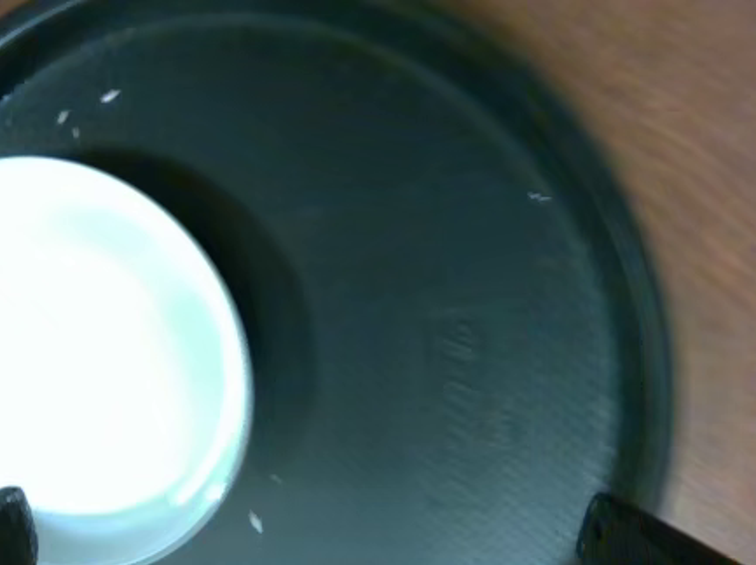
Query: How far off is the shallow black tray located at (379, 175) from whoever took this picture?
Result: 0.231 m
Query: Could you tell me the side and height adjustment to line the gripper up with the shallow black tray located at (379, 175)?
Result: Right 0.032 m, then up 0.026 m
